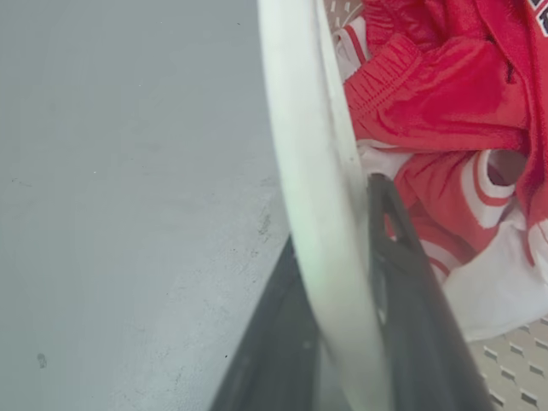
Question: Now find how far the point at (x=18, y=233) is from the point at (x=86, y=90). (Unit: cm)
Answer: approx. 15.7 cm

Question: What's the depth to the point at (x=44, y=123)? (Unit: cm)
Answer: approx. 46.5 cm

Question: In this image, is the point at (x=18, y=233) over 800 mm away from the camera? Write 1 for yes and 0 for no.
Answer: 0

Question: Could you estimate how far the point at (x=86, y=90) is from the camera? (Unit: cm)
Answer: approx. 45.8 cm

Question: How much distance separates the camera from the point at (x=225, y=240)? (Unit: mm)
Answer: approx. 441 mm

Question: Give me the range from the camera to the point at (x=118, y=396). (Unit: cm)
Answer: approx. 46.3 cm

